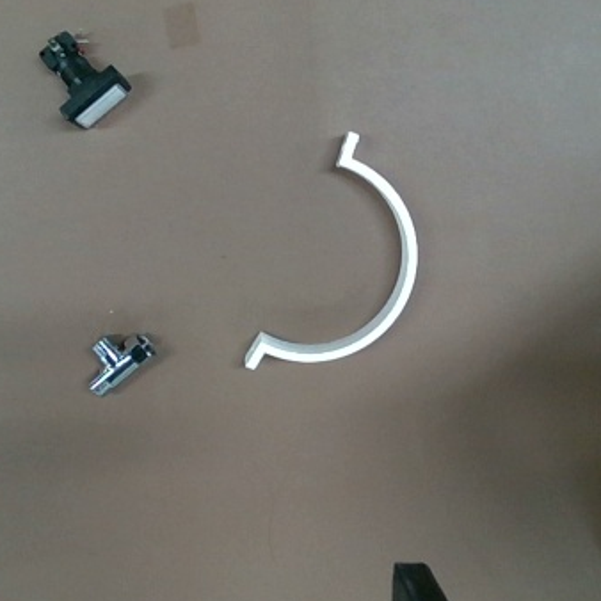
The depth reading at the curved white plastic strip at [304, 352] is 21.2 in.
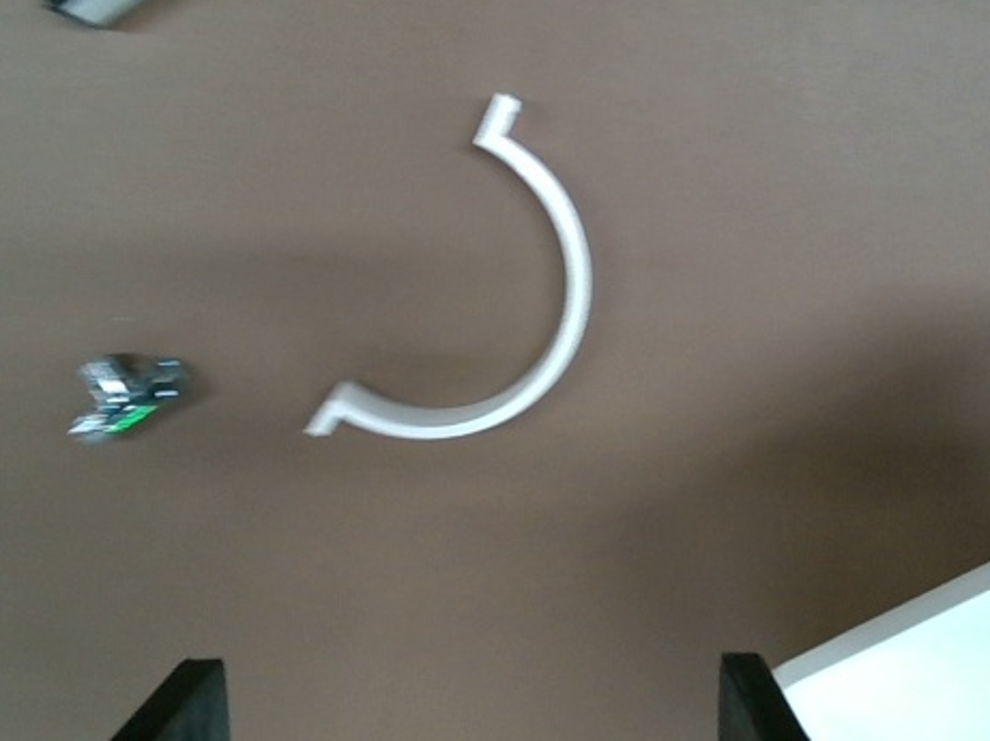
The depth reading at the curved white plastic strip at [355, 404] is 16.9 in.
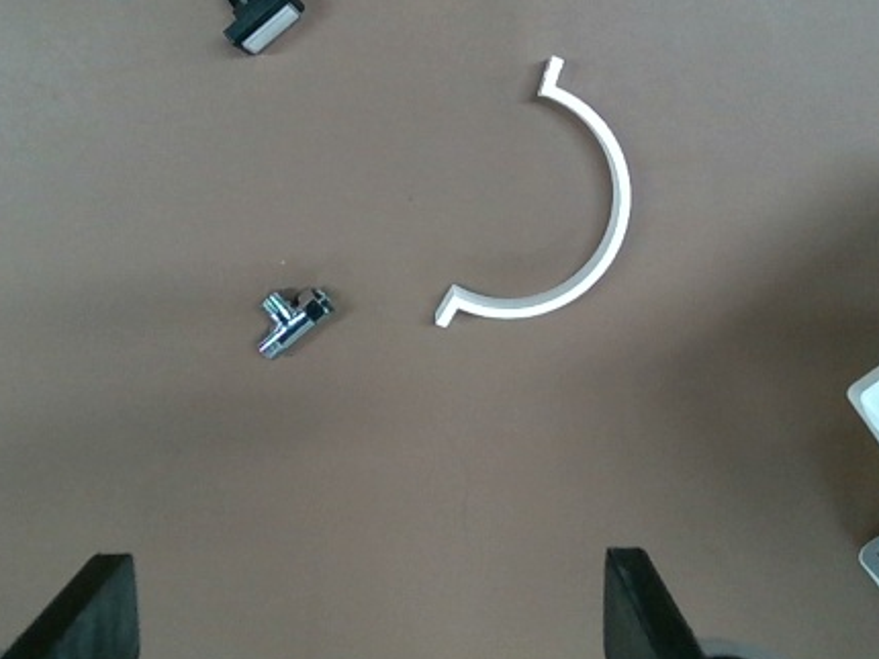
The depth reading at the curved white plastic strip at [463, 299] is 21.5 in.
